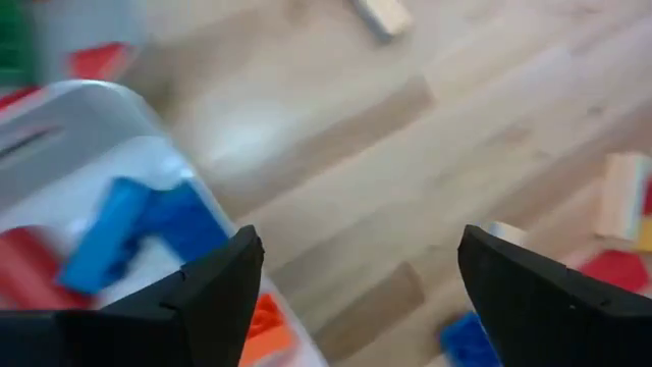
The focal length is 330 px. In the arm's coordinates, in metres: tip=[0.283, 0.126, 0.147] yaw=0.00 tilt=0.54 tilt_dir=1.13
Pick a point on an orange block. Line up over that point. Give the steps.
Orange block: pixel (270, 335)
Spot straight below the gripper: (297, 237)
Gap right in the picture ≈ -0.021 m
Gap up in the picture ≈ -0.057 m
Picture right, in the arm's axes = (cos(yaw), sin(yaw)) = (cos(0.00), sin(0.00)) = (1.000, 0.000)
Picture up, in the arm's axes = (-sin(yaw), cos(yaw)) = (0.000, 1.000)
Move = gap right × picture right + gap up × picture up = -0.021 × (1.000, 0.000) + (-0.057) × (0.000, 1.000) = (-0.021, -0.057) m
Target = tip + move = (0.283, 0.126) + (-0.021, -0.057) = (0.262, 0.069) m
Distance to move = √((-0.021)² + (-0.057)²) = 0.061 m
Lined up to begin with (within 0.02 m)? 0.061 ≥ 0.02, so no
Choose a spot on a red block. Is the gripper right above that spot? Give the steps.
Red block: pixel (616, 268)
Spot straight below the gripper: (297, 237)
Gap right in the picture ≈ 0.263 m
Gap up in the picture ≈ -0.027 m
Picture right, in the arm's axes = (cos(yaw), sin(yaw)) = (cos(0.00), sin(0.00)) = (1.000, 0.000)
Picture up, in the arm's axes = (-sin(yaw), cos(yaw)) = (0.000, 1.000)
Move = gap right × picture right + gap up × picture up = 0.263 × (1.000, 0.000) + (-0.027) × (0.000, 1.000) = (0.263, -0.027) m
Target = tip + move = (0.283, 0.126) + (0.263, -0.027) = (0.546, 0.099) m
Distance to move = √(0.263² + (-0.027)²) = 0.264 m
Lined up (within 0.02 m)? 0.264 ≥ 0.02, so no
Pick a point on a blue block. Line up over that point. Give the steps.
Blue block: pixel (96, 266)
Spot straight below the gripper: (297, 237)
Gap right in the picture ≈ -0.120 m
Gap up in the picture ≈ -0.016 m
Picture right, in the arm's axes = (cos(yaw), sin(yaw)) = (cos(0.00), sin(0.00)) = (1.000, 0.000)
Picture up, in the arm's axes = (-sin(yaw), cos(yaw)) = (0.000, 1.000)
Move = gap right × picture right + gap up × picture up = -0.120 × (1.000, 0.000) + (-0.016) × (0.000, 1.000) = (-0.120, -0.016) m
Target = tip + move = (0.283, 0.126) + (-0.120, -0.016) = (0.163, 0.110) m
Distance to move = √((-0.120)² + (-0.016)²) = 0.121 m
Lined up to begin with (within 0.02 m)? 0.121 ≥ 0.02, so no
